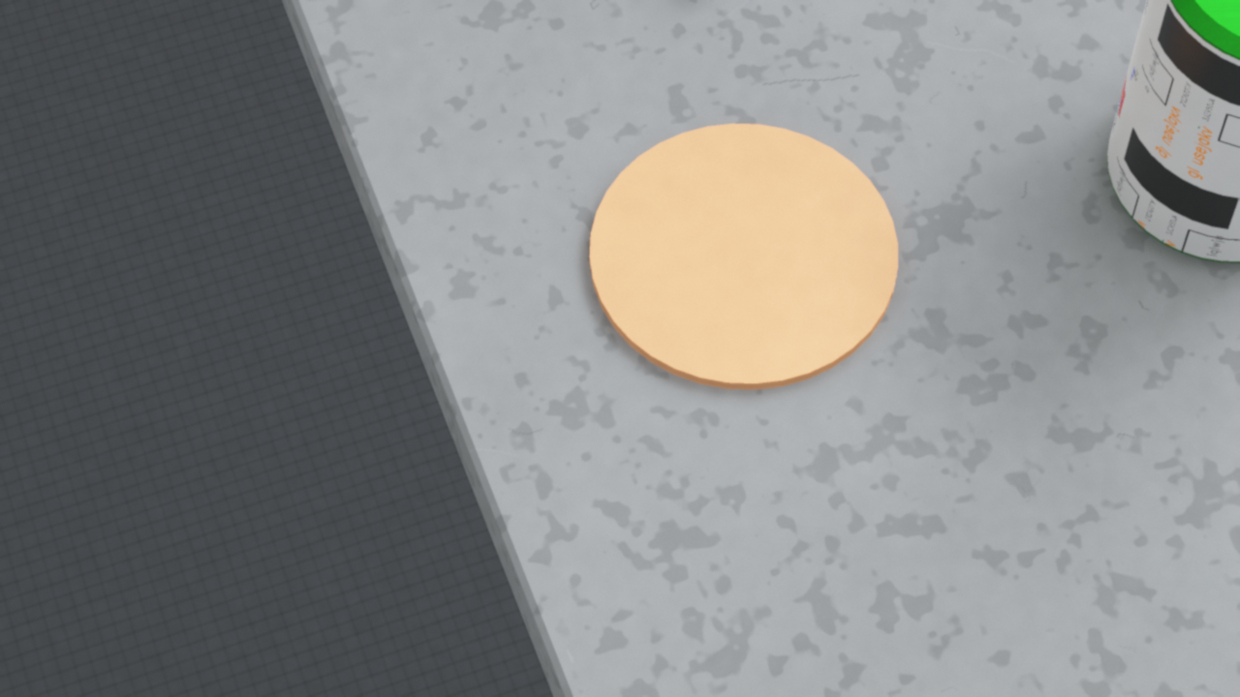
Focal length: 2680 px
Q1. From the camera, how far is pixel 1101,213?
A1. 867 mm

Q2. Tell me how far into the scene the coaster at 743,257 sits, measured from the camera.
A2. 854 mm

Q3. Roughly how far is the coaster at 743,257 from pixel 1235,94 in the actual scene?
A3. 164 mm

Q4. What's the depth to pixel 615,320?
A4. 842 mm

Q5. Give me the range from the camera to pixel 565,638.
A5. 791 mm

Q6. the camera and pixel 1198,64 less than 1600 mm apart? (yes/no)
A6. yes

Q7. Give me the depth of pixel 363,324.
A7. 1902 mm

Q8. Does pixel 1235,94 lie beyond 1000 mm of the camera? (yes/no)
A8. no

